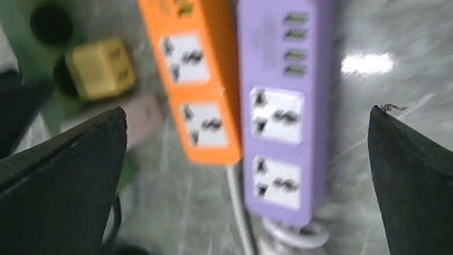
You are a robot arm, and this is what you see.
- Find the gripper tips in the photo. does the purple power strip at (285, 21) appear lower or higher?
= higher
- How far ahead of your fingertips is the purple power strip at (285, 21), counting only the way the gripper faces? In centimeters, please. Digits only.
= 10.0
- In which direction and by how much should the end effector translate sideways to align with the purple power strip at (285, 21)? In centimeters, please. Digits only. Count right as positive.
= 1.9
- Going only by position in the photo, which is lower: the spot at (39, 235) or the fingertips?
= the spot at (39, 235)
